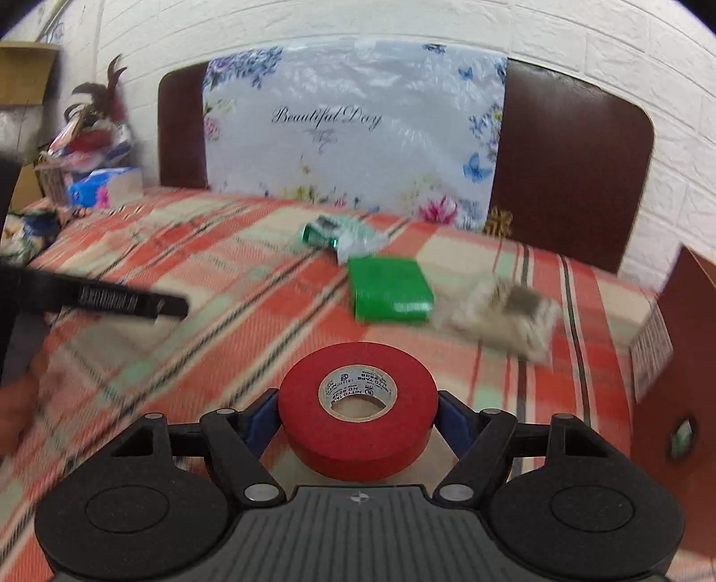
Operator: Which is closest to the camera between the brown headboard at pixel (573, 170) and the spot at pixel (188, 330)?
Robot: the spot at pixel (188, 330)
Operator: Please estimate how far the plaid bedcover at pixel (216, 347) lies from the brown headboard at pixel (573, 170).
Robot: 41.0 centimetres
Operator: Report the depth value at the black bar at pixel (112, 302).
Robot: 13.7 centimetres
Operator: Can you tell me whether the green-and-white packet at pixel (340, 235) or the plaid bedcover at pixel (216, 347) is closer to the camera?
Robot: the plaid bedcover
Operator: What's the camera's distance to the spot at pixel (250, 180)?
Robot: 48.2 centimetres
Operator: depth of the fuzzy grey-beige pouch at pixel (506, 318) relative to the red tape roll at pixel (354, 452), how much more
Robot: 11.1 centimetres
